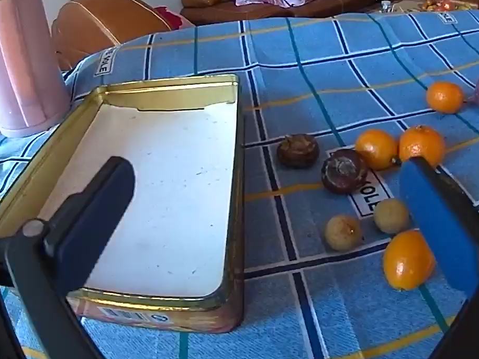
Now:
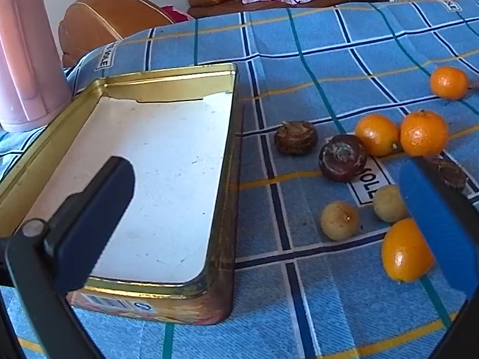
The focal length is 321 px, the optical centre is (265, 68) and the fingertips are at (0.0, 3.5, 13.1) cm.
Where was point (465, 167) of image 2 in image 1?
[460, 181]
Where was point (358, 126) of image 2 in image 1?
[358, 140]
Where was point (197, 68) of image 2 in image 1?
[198, 78]
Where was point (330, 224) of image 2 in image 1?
[334, 236]
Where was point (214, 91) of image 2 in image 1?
[216, 101]
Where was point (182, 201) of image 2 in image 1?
[189, 213]
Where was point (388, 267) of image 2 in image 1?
[389, 276]
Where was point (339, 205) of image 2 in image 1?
[343, 219]
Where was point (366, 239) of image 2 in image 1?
[368, 249]
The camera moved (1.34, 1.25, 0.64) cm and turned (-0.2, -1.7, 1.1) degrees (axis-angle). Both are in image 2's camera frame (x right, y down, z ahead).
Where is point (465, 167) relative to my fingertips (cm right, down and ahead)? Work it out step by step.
In image 1: (460, 181)
Lens distortion: too large to triangulate
Estimated depth ≈ 22.5 cm
Right of the camera ≈ 17.0 cm
Down from the camera ≈ 8.5 cm
Offset = (right, down, depth) - fingertips = (17.0, 8.5, 22.5) - (0.0, 3.5, 13.1) = (17.0, 5.0, 9.4) cm
Between the fingers? no
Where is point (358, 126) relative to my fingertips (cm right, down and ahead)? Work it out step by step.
In image 1: (358, 140)
Lens distortion: too large to triangulate
Estimated depth ≈ 27.1 cm
Right of the camera ≈ 8.1 cm
Down from the camera ≈ 5.1 cm
Offset = (right, down, depth) - fingertips = (8.1, 5.1, 27.1) - (0.0, 3.5, 13.1) = (8.1, 1.6, 14.0) cm
Between the fingers? no
